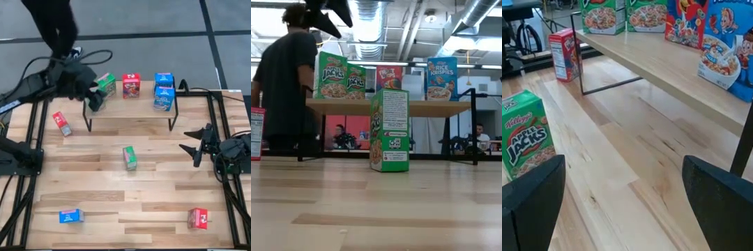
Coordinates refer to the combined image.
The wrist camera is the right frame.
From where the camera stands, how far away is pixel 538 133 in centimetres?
29.4

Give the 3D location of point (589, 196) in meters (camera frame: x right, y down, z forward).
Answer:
(-0.052, 0.098, 0.303)

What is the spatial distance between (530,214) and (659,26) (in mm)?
415

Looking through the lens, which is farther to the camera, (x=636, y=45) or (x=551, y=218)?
(x=636, y=45)

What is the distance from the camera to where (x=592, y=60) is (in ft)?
2.385

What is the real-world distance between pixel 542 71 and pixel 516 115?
0.458 metres

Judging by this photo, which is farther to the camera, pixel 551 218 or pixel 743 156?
pixel 743 156

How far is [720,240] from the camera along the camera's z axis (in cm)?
8.0

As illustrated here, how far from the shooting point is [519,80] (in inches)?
24.58

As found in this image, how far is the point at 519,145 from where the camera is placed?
0.916 ft

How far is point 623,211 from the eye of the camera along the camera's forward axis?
285 mm

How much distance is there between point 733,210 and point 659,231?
0.701 ft

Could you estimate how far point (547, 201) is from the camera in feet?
0.257

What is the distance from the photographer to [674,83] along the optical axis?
0.244 m

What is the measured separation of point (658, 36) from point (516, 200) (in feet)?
1.282

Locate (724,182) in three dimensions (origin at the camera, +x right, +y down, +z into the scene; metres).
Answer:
(0.032, 0.019, 0.079)

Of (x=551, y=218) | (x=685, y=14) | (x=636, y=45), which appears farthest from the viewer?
(x=636, y=45)
